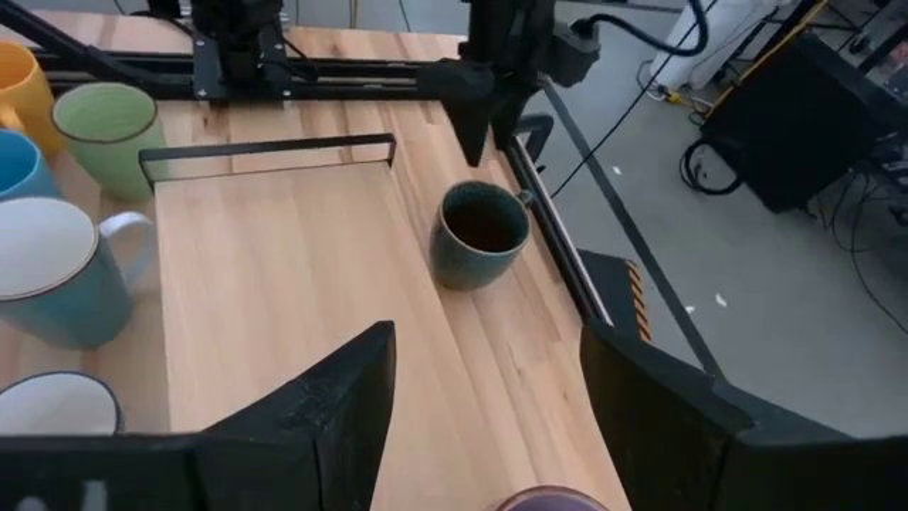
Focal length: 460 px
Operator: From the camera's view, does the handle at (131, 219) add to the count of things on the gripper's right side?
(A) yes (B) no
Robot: (B)
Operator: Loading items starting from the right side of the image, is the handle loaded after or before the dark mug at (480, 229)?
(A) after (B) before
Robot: (A)
